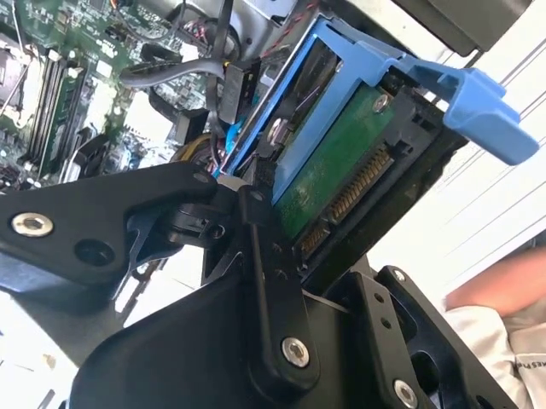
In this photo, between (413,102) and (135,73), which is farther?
(135,73)

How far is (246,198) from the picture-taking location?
4.18 inches

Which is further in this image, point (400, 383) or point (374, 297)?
point (374, 297)

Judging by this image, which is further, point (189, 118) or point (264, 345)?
point (189, 118)

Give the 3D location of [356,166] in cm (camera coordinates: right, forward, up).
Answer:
(2.4, 9.6, 1.1)

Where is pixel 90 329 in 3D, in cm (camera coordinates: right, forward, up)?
(-3.4, 6.2, -2.3)

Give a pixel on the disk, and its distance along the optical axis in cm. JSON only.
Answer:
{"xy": [341, 179], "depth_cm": 10.0}

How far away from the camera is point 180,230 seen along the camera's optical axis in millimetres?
100

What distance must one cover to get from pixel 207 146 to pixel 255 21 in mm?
121

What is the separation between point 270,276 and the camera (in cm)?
7.9

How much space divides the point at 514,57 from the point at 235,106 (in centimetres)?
31.2

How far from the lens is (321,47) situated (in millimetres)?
155

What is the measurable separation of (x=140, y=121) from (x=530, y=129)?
0.400 meters

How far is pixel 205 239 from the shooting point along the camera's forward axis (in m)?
0.105

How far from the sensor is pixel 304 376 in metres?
0.060

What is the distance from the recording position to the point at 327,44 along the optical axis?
0.145m

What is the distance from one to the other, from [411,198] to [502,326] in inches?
26.62

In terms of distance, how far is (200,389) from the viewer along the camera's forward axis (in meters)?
0.057
